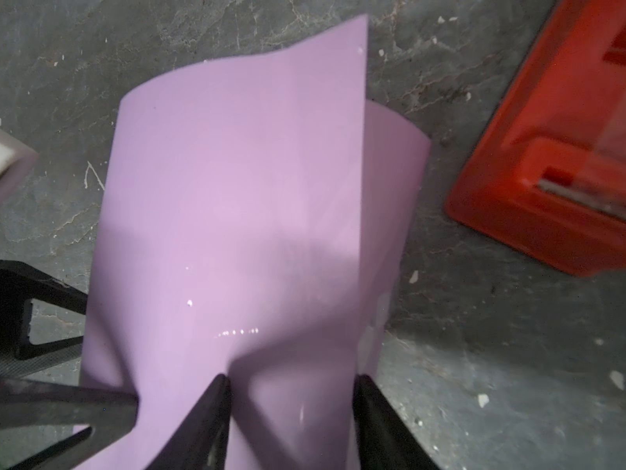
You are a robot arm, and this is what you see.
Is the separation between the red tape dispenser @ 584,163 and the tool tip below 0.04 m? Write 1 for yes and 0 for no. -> 0
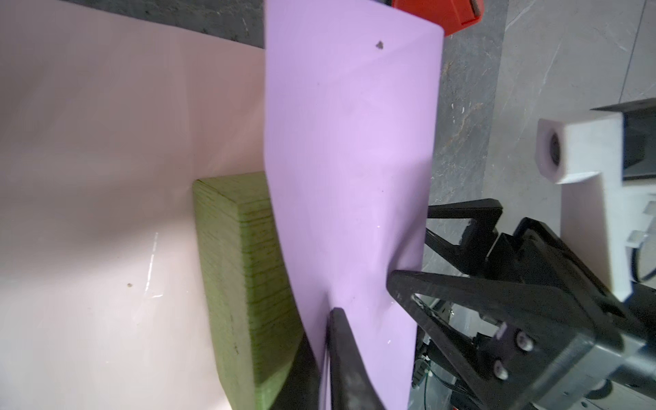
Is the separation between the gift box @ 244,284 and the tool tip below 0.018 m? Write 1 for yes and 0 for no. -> 0
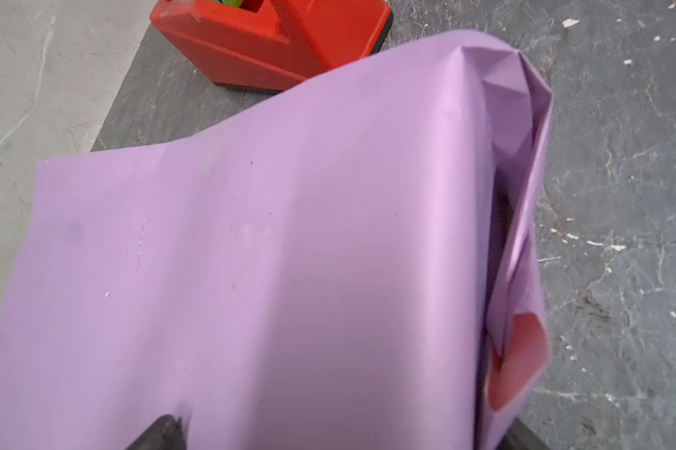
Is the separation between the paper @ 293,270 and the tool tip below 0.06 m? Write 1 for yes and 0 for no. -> 1
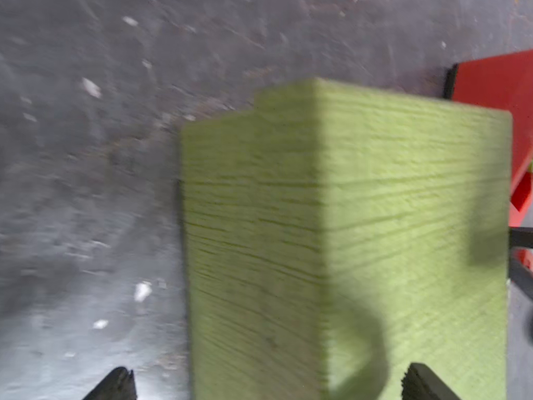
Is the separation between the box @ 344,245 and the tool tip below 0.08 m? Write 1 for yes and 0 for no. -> 1
